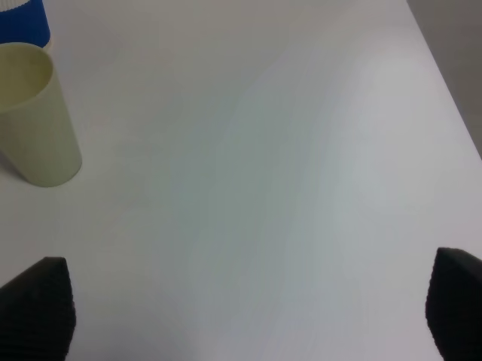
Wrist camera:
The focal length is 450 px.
**Question:** How big is the gap between the gripper tips and the tall pale yellow-green cup at <34, 121> in mm? Answer in JSON.
**Answer:** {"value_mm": 267}

